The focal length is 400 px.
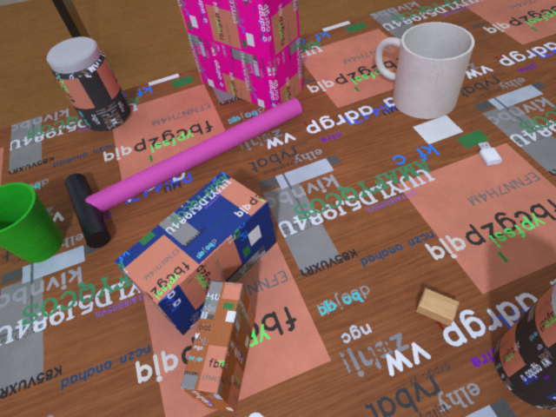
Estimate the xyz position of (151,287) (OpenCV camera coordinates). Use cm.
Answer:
(-10.8, 6.7, 34.3)

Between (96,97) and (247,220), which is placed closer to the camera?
(247,220)

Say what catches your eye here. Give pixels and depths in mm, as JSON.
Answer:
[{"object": "mug", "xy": [426, 76], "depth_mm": 491}, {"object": "hammer", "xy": [164, 171], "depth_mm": 502}, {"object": "block", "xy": [438, 307], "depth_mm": 366}, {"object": "USB stick", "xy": [488, 154], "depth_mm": 481}]

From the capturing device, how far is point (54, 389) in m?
0.374

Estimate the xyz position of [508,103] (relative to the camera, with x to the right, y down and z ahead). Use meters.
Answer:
(0.312, -0.142, 0.541)

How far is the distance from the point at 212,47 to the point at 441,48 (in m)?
0.315

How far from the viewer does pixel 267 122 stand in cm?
53.9

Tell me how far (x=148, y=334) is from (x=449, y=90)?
0.455 m

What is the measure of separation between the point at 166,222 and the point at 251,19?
0.271 meters

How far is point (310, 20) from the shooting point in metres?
2.330

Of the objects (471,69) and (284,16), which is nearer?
(284,16)

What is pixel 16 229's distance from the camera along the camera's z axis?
40.7 cm

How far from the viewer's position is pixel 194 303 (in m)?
0.377

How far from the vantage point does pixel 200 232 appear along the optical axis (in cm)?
37.2

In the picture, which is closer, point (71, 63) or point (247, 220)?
point (247, 220)

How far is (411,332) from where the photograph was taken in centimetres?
37.1

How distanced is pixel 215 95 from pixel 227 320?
40.3 cm

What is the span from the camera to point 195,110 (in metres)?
0.603
